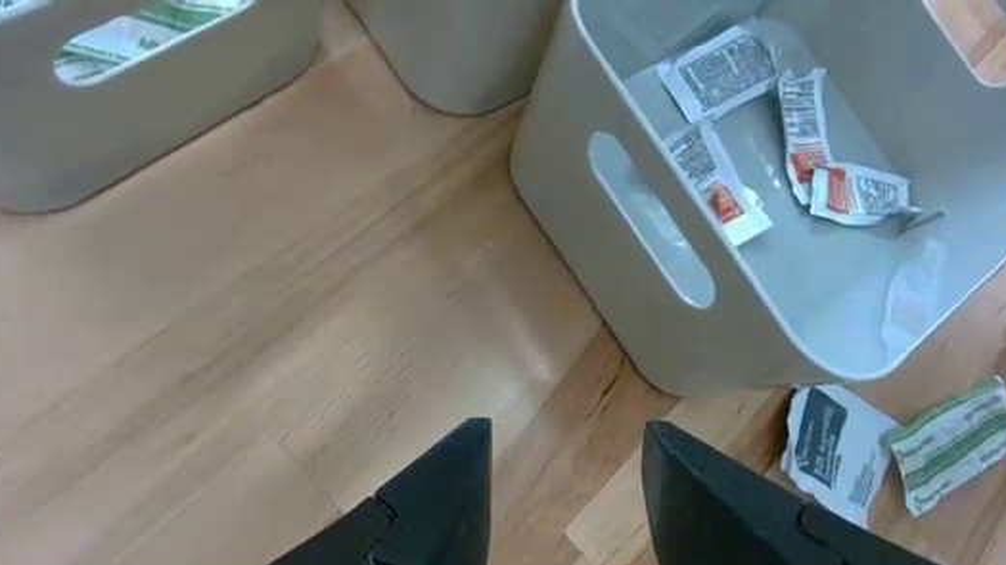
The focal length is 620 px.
The thin packet at (723, 73) is approximately 30 mm in width.
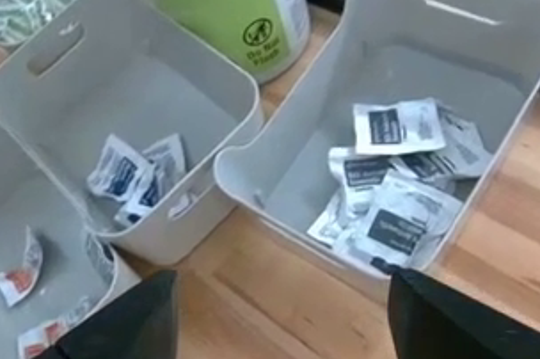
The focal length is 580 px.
The white packet at (395, 128) is approximately 54 mm in width.
